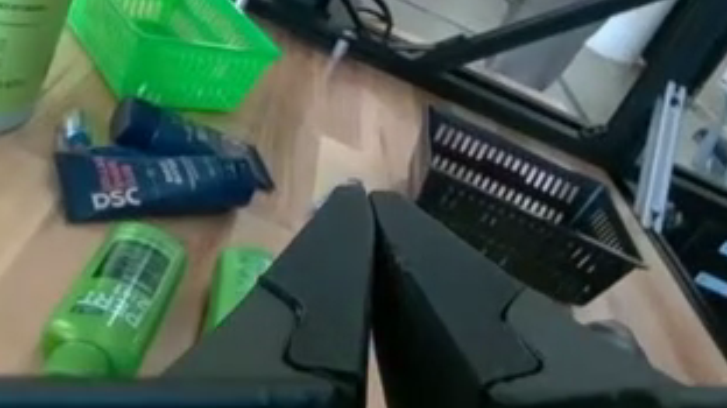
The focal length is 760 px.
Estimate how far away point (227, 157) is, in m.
0.430
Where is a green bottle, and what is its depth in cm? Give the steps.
Location: (113, 308)
Edge pixels: (73, 286), (156, 328)
Span in pixels = √((156 − 73)² + (328 − 286)²) = 93 px
Actual span ≈ 3.7 cm
Depth = focal length × actual span ÷ span in pixels = 760 × 3.7 ÷ 93 = 30.2 cm
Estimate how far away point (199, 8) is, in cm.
61.6
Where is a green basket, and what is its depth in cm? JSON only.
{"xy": [180, 50], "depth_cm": 48.5}
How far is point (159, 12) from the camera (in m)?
0.631
